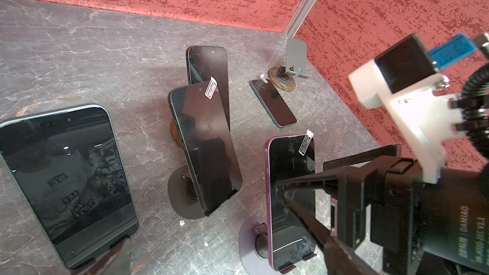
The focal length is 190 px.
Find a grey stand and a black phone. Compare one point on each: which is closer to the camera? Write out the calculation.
Grey stand: pixel (252, 234), depth ≈ 30.2 cm
Black phone: pixel (274, 103), depth ≈ 49.6 cm
Comparison: 30.2 < 49.6
Closer: grey stand
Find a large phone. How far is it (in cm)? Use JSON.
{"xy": [57, 148], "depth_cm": 15.2}
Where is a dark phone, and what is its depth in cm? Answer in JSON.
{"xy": [205, 58], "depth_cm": 28.7}
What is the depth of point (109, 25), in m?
0.435
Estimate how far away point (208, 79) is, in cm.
29.6
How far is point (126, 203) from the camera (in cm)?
20.8
